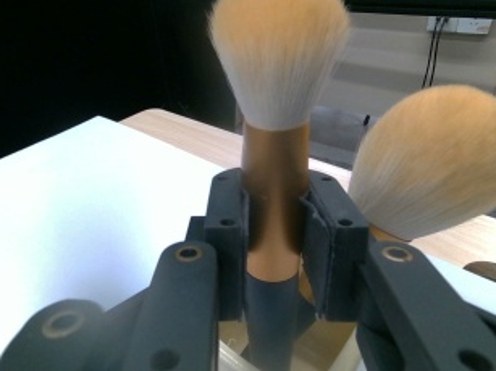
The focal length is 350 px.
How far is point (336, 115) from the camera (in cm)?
184.5
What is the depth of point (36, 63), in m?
1.142
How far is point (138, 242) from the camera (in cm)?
31.3
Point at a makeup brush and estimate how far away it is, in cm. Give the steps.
Pixel: (441, 157)
Edge pixels: (405, 99), (466, 220)
Size in pixels = √((466 − 405)² + (220 − 99)²) = 136 px
Actual size ≈ 4.3 cm
Distance from the camera = focal length × actual size ÷ size in pixels = 350 × 4.3 ÷ 136 = 11.1 cm
